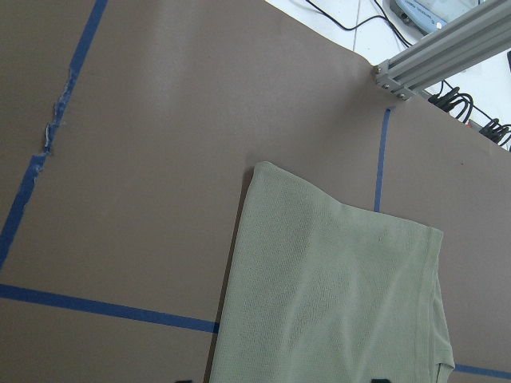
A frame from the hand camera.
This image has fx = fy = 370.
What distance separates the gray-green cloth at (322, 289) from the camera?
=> About 0.44 meters.
